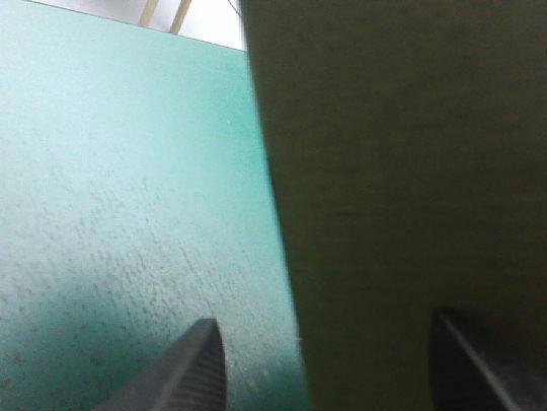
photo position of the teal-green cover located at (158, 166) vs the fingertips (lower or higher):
higher
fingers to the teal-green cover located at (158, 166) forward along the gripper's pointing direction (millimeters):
389
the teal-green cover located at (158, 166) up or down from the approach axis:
down
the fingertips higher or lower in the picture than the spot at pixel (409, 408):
higher
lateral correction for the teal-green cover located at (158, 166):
left
